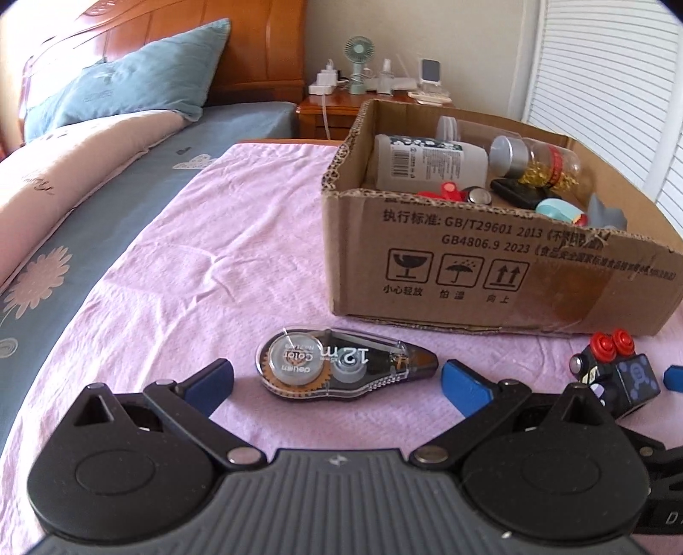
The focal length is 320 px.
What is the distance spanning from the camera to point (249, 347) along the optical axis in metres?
0.162

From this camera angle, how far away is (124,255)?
217 mm

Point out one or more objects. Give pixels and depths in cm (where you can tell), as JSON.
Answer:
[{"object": "pink cloth", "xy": [192, 239], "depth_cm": 23.0}, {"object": "clear correction tape dispenser", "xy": [342, 363]}]

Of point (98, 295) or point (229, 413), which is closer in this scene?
point (229, 413)

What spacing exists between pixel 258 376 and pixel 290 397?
2.2cm

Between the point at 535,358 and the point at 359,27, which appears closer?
the point at 535,358

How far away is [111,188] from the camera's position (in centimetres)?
49.2

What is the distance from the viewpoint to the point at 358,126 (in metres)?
0.213

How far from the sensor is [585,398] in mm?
70

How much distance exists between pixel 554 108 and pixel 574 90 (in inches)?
5.39

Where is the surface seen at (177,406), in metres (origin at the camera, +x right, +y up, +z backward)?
(-0.045, -0.033, -0.077)

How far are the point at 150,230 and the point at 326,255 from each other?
191mm

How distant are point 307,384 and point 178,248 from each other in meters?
0.157

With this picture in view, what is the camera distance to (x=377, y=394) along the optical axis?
143mm

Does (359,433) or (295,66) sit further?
(295,66)

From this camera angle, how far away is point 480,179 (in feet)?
0.692

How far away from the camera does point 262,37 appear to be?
2.518 ft

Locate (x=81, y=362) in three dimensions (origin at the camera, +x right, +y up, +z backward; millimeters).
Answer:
(-160, -47, -147)
